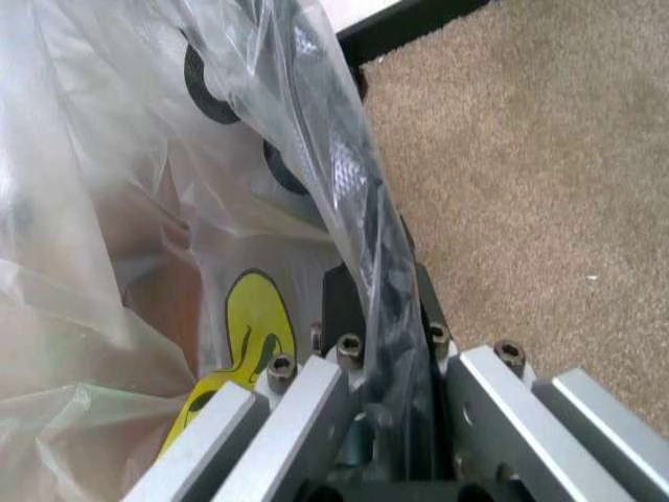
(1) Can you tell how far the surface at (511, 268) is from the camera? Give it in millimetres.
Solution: Roughly 355 mm from the viewpoint.
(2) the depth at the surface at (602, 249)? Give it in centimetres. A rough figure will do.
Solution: The camera is 33 cm from the surface at (602, 249).
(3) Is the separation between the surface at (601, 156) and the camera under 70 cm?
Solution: yep
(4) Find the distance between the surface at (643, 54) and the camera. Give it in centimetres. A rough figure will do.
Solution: 36 cm, roughly.
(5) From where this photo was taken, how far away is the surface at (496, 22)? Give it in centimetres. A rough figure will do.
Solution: I'd say 43 cm.
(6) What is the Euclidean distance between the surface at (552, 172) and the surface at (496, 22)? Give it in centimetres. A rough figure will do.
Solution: My estimate is 17 cm.
